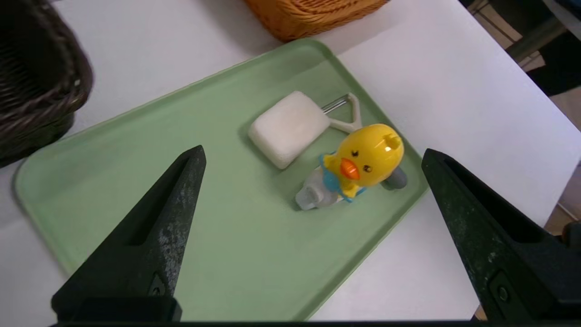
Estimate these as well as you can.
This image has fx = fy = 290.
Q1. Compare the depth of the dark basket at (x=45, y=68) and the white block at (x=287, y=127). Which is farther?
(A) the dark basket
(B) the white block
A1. (B) the white block

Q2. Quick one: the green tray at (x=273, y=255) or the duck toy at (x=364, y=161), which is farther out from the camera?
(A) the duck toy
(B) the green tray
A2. (B) the green tray

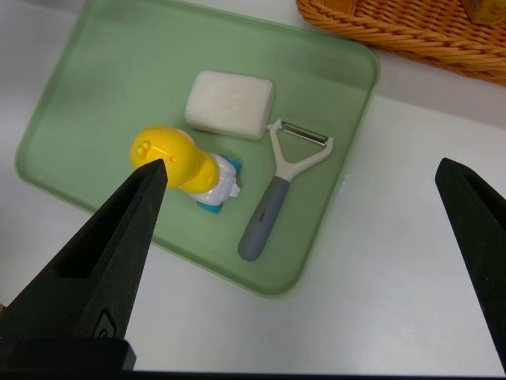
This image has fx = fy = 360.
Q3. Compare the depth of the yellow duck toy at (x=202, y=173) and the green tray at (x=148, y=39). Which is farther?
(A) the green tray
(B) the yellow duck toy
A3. (A) the green tray

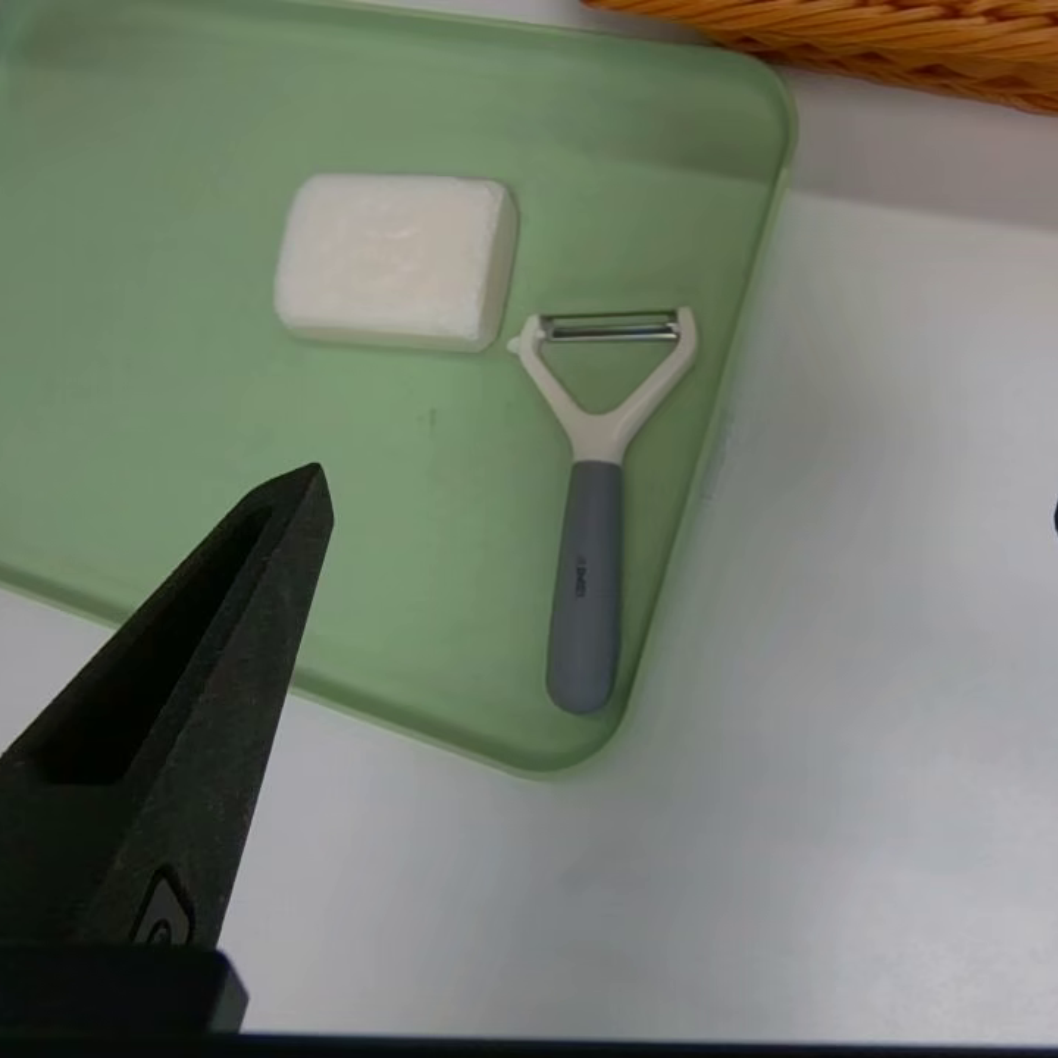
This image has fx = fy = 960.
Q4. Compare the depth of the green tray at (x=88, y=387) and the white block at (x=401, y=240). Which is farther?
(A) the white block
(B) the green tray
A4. (B) the green tray

